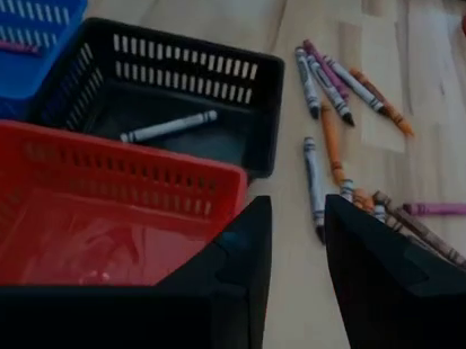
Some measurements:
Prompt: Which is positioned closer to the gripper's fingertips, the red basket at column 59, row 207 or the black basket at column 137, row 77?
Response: The red basket.

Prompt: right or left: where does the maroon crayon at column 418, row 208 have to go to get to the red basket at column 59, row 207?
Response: Left.

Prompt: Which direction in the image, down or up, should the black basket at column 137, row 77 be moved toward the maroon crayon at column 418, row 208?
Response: Down.

